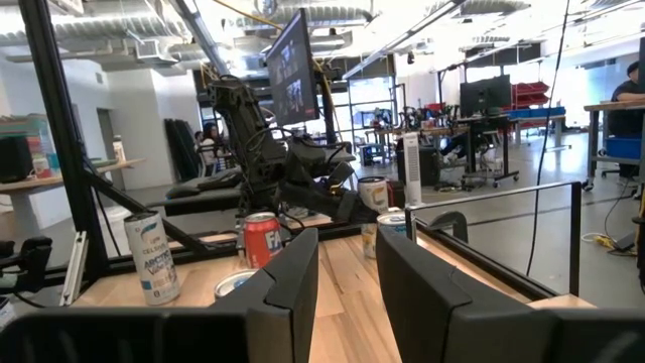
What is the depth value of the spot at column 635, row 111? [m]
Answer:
3.08
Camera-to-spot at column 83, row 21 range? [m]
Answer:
3.55
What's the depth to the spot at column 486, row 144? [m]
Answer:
4.65
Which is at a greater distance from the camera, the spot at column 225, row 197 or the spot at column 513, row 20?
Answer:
spot at column 513, row 20
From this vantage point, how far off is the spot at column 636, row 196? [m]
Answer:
3.36
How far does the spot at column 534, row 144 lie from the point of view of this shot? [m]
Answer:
5.52
